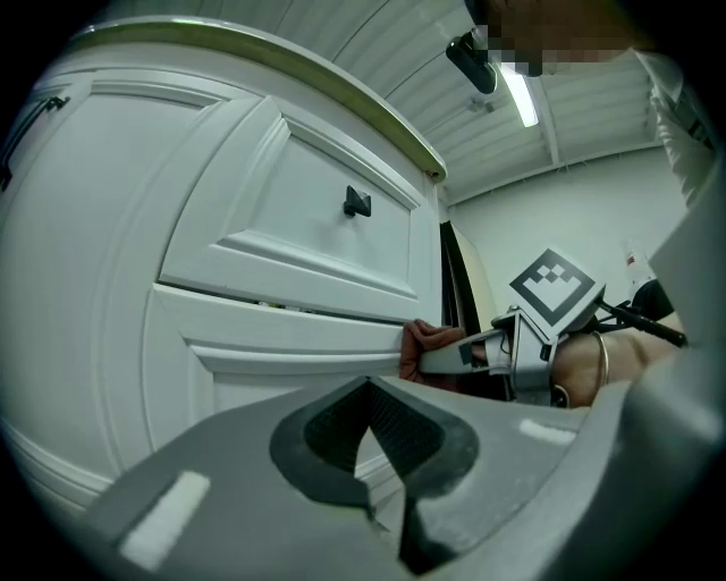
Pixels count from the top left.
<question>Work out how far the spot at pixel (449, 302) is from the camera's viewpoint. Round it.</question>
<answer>It's about 67 in away.</answer>
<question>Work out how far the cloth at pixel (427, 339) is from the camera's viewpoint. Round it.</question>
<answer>It's about 7 in away.</answer>
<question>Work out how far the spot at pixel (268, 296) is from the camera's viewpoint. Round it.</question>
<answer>It's about 5 in away.</answer>
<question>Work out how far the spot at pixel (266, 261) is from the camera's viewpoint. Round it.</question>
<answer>It's about 5 in away.</answer>
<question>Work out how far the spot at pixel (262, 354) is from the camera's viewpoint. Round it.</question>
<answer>It's about 4 in away.</answer>
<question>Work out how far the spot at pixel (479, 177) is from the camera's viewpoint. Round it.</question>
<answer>It's about 83 in away.</answer>
